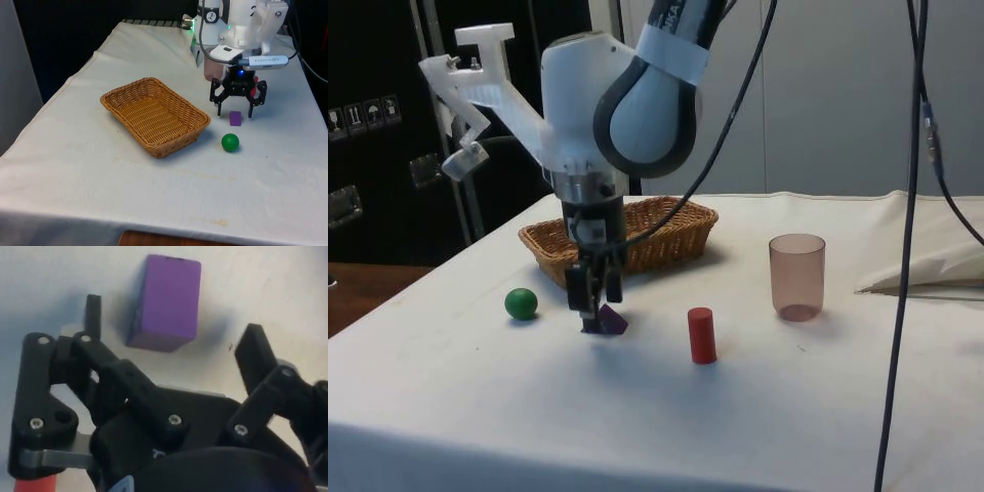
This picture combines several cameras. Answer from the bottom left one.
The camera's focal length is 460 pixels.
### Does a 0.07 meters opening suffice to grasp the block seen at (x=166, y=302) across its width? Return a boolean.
True

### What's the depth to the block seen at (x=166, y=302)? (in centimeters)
Somewhere near 23.2 centimeters.

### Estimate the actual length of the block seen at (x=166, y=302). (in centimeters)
It's 5.3 centimeters long.

